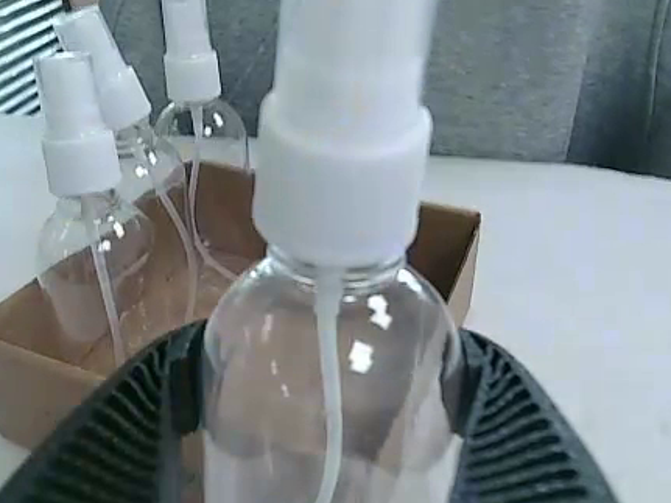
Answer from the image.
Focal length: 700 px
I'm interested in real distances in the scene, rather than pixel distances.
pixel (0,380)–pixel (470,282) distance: 206mm
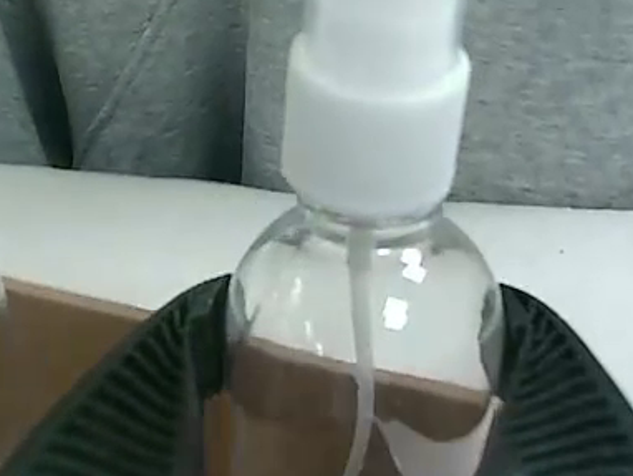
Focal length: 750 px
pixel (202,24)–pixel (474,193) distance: 141mm
